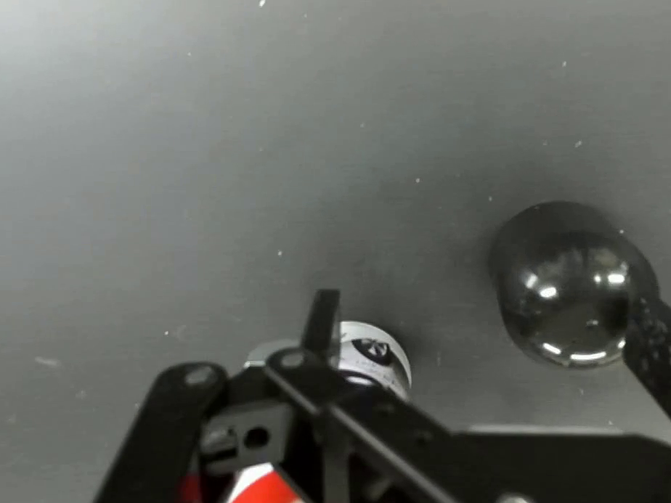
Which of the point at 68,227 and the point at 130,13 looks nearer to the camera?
the point at 130,13

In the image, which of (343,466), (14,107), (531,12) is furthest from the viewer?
(14,107)

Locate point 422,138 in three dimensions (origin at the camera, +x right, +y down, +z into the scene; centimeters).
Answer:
(3.3, -4.3, 20.1)

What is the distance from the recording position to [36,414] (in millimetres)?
281

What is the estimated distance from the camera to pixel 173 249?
235 millimetres

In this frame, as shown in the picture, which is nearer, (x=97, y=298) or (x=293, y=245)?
(x=293, y=245)

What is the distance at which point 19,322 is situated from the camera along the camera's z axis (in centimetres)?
26.2

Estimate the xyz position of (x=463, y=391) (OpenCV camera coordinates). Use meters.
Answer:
(0.058, 0.064, 0.237)

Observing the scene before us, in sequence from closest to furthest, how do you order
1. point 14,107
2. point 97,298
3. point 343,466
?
point 343,466 < point 14,107 < point 97,298

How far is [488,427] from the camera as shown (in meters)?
0.24

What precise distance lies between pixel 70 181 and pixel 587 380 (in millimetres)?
236

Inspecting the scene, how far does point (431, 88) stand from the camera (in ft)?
0.64

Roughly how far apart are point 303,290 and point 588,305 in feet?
0.38

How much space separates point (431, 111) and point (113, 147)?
0.13 m

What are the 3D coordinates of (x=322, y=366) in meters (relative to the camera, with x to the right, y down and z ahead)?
(-0.003, 0.024, 0.114)

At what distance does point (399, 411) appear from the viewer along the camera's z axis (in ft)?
0.30

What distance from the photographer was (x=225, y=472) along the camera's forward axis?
0.11m

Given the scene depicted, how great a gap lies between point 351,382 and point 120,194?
0.17m

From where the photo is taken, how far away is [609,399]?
22.7 cm

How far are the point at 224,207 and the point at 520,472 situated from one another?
0.17m

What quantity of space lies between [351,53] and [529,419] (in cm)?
17.6

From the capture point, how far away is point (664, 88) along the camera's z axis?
0.18 meters

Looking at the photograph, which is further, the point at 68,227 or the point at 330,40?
the point at 68,227
